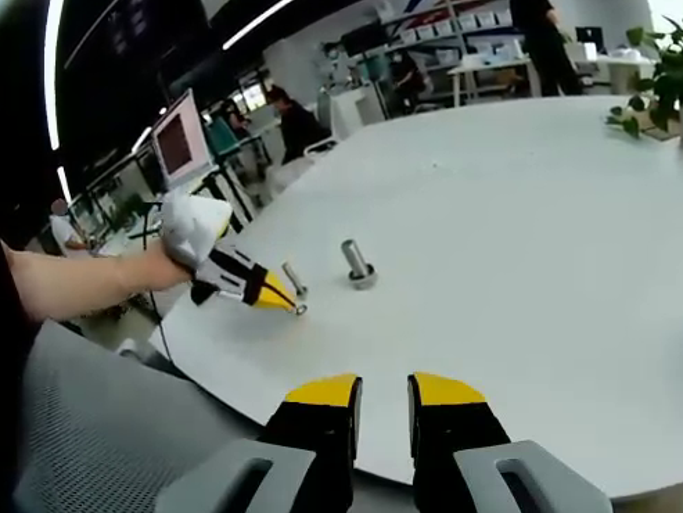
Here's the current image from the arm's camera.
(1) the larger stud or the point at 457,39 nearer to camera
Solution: larger stud
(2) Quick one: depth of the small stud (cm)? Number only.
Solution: 42.7
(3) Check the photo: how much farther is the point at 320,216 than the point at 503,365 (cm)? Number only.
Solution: 40.9
